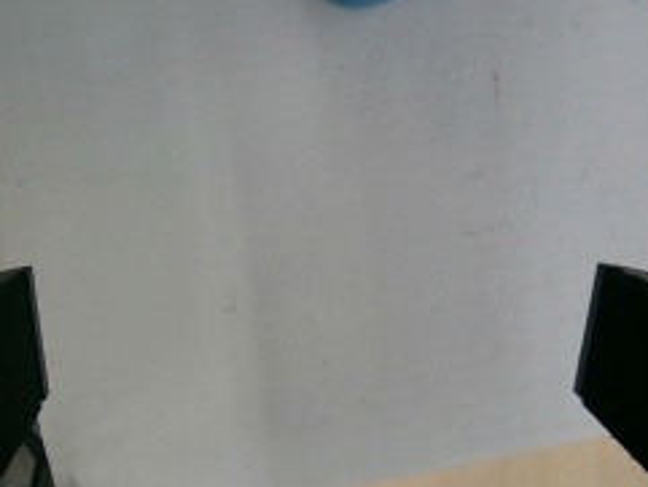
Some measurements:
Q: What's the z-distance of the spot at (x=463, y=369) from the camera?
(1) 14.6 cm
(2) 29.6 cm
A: (2)
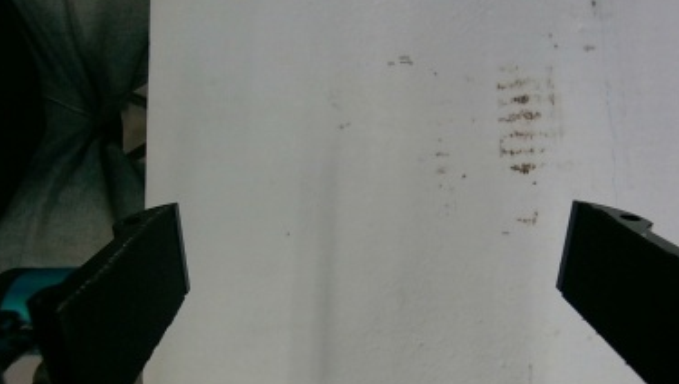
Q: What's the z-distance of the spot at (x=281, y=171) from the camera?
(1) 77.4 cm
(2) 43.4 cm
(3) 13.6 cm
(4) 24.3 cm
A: (4)
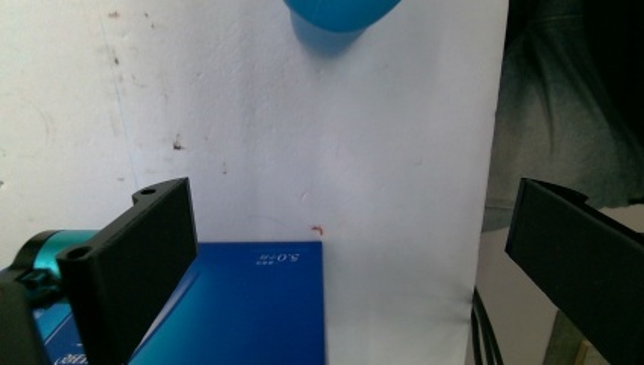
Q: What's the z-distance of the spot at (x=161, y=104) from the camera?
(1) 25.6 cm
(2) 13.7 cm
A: (1)
